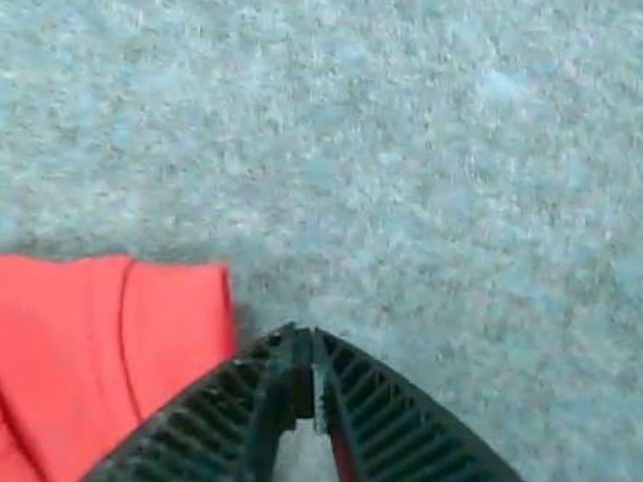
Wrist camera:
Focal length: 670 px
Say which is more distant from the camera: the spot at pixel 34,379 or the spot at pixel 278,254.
the spot at pixel 278,254
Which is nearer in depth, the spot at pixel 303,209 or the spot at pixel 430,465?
the spot at pixel 430,465
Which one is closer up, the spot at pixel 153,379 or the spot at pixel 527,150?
the spot at pixel 153,379
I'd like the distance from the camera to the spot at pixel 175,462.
9.4 centimeters
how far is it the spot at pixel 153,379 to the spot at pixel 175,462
4.2 centimeters
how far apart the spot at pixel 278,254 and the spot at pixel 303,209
1.3 centimeters
